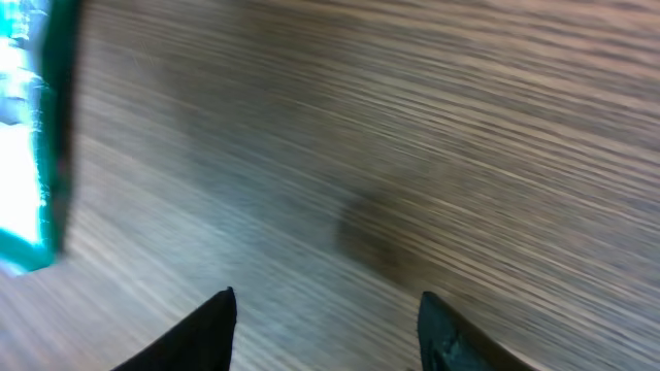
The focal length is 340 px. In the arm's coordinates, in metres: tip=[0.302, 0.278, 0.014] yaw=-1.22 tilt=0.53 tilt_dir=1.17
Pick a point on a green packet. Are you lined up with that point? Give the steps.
Green packet: pixel (37, 22)
Spot straight below the gripper: (355, 277)
Gap right in the picture ≈ -0.153 m
Gap up in the picture ≈ 0.106 m
Picture right, in the arm's axes = (cos(yaw), sin(yaw)) = (cos(-1.22), sin(-1.22)) = (0.344, -0.939)
Picture up, in the arm's axes = (-sin(yaw), cos(yaw)) = (0.939, 0.344)
Move = gap right · picture right + gap up · picture up = -0.153 · (0.344, -0.939) + 0.106 · (0.939, 0.344) = (0.047, 0.180) m
New position = tip + move = (0.302, 0.278) + (0.047, 0.180) = (0.349, 0.458) m
Distance to move = √(0.047² + 0.180²) = 0.186 m
Lined up (within 0.02 m)? 0.186 ≥ 0.02, so no
